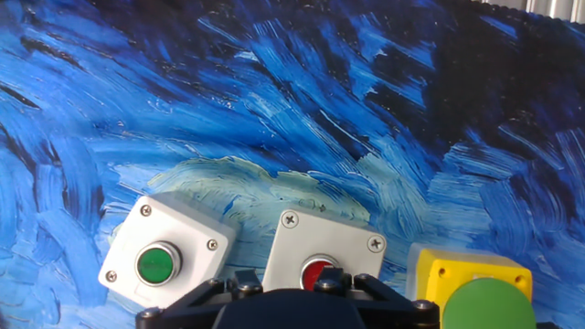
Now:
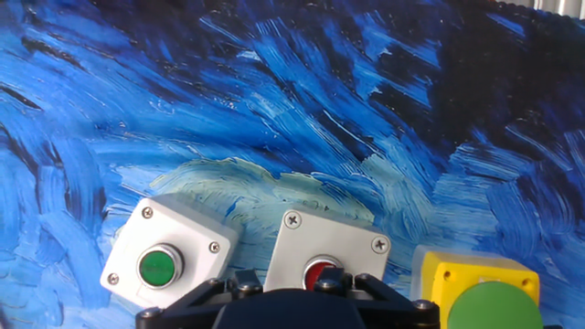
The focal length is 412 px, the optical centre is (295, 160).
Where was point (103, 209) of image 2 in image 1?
[101, 208]
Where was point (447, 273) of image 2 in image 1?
[442, 270]
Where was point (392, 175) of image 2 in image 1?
[387, 174]
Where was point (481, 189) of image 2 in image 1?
[474, 188]
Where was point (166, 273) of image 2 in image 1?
[165, 270]
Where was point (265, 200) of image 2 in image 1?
[262, 198]
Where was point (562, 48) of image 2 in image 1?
[554, 50]
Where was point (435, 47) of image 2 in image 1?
[430, 48]
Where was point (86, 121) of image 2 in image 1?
[84, 120]
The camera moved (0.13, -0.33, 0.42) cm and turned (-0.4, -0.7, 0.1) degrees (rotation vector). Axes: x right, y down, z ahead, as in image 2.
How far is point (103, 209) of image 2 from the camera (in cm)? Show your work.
Same point in image 1: (101, 208)
Lens distortion: small
Without the rotation = (101, 208) rotated by (0.4, 0.7, -0.1) degrees = (107, 205)
Parallax in x = 107 − 103 = 4 px, too small to triangulate
Depth by eye ≈ 35.2 cm
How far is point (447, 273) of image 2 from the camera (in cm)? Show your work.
Same point in image 1: (442, 270)
Lens distortion: small
Without the rotation = (442, 270) rotated by (0.4, 0.7, -0.1) degrees = (448, 267)
Parallax in y = 267 − 273 = -6 px, too small to triangulate
Depth by eye ≈ 28.3 cm
